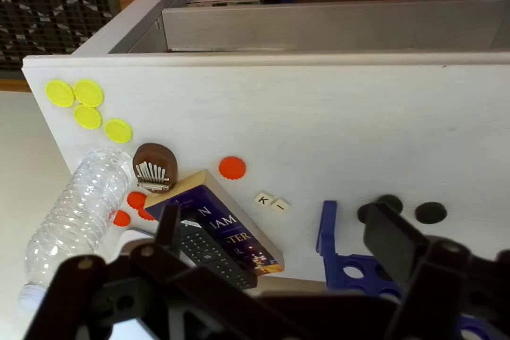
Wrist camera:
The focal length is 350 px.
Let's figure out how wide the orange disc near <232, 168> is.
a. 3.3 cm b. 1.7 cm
a
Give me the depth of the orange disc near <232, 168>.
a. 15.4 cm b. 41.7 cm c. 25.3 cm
b
